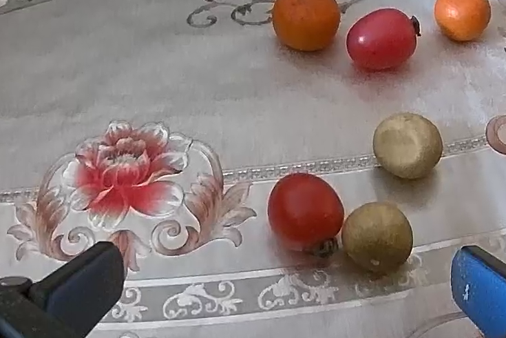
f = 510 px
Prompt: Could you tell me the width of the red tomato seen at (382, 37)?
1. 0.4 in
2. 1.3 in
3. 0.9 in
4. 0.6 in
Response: 2

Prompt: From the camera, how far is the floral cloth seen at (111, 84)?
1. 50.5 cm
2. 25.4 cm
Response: 2

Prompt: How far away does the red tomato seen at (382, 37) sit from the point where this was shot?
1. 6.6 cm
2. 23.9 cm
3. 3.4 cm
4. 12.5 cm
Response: 2

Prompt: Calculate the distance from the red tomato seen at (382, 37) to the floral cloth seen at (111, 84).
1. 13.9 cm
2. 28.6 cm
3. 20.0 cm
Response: 1

